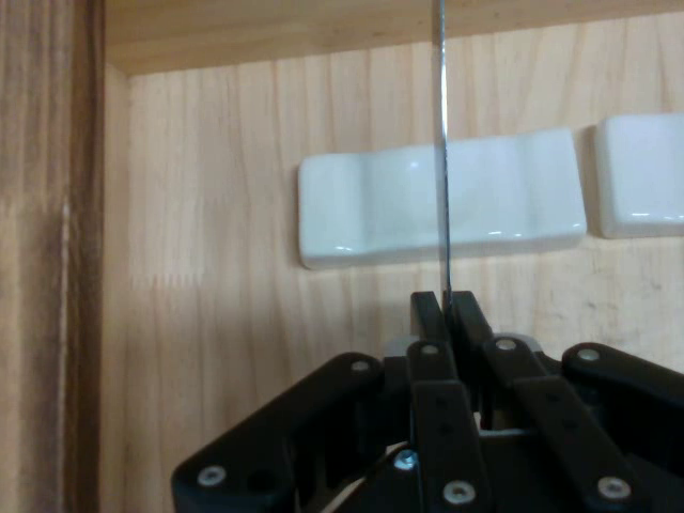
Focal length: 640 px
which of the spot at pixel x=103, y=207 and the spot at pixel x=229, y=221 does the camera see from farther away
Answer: The spot at pixel x=229, y=221
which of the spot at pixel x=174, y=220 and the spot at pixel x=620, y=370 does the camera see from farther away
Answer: The spot at pixel x=174, y=220
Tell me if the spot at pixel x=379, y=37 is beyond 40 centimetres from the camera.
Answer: No
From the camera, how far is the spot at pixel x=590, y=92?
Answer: 25.1 centimetres
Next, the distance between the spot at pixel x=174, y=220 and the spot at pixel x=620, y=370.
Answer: 19.1 centimetres
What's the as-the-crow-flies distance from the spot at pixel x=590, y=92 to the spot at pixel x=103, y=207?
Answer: 18.4 centimetres
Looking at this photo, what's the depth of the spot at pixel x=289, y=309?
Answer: 25.8 centimetres
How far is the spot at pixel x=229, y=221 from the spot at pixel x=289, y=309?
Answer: 4.5 centimetres
